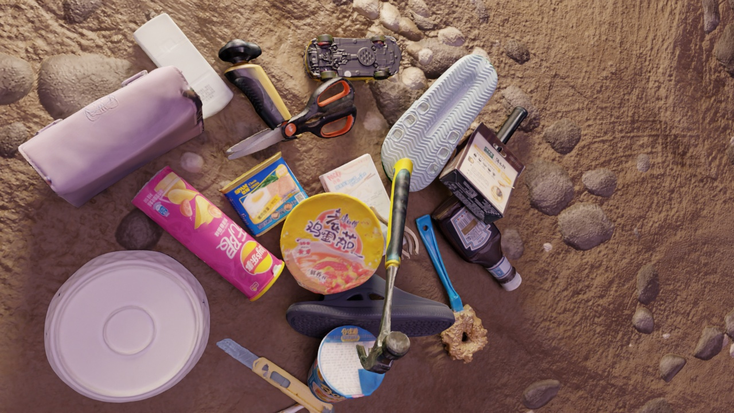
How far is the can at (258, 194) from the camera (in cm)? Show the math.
Edge pixels: (238, 214), (295, 176)
Physical size across the view ≈ 9.9 cm
Size in the image = sqrt((295 - 238)^2 + (214 - 176)^2) = 69 px
Focal length ≈ 530 px
Distance from the camera = focal length * physical size / size in the image = 530 * 9.9 / 69 = 76.0 cm
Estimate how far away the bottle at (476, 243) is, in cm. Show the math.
Edge pixels: (431, 213), (521, 280)
Physical size across the view ≈ 19.0 cm
Size in the image = sqrt((521 - 431)^2 + (280 - 213)^2) = 112 px
Distance from the camera = focal length * physical size / size in the image = 530 * 19.0 / 112 = 89.9 cm
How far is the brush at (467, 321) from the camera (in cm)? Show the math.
Edge pixels: (417, 218), (482, 349)
Physical size across the view ≈ 24.4 cm
Size in the image = sqrt((482 - 417)^2 + (349 - 218)^2) = 146 px
Distance from the camera = focal length * physical size / size in the image = 530 * 24.4 / 146 = 88.6 cm
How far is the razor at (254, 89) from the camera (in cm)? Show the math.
Edge pixels: (232, 39), (273, 129)
Physical size across the view ≈ 14.4 cm
Size in the image = sqrt((273 - 232)^2 + (129 - 39)^2) = 99 px
Distance from the camera = focal length * physical size / size in the image = 530 * 14.4 / 99 = 77.1 cm
